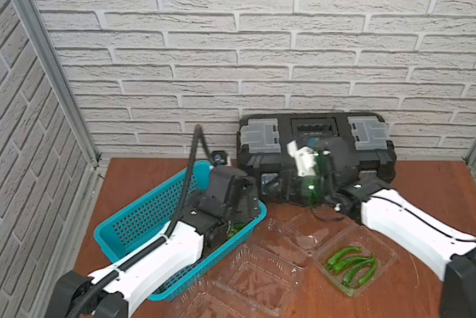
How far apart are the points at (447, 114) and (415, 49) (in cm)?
25.2
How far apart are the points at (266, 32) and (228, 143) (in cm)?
37.4
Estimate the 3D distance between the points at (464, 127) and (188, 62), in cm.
82.3
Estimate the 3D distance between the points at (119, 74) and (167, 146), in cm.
27.2
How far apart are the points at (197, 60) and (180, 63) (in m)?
0.044
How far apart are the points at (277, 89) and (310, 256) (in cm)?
46.4
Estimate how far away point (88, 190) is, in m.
1.196
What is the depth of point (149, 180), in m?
1.188
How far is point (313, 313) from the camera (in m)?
0.921
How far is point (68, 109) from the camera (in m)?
1.099
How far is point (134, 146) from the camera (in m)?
1.245
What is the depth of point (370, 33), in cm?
96.4
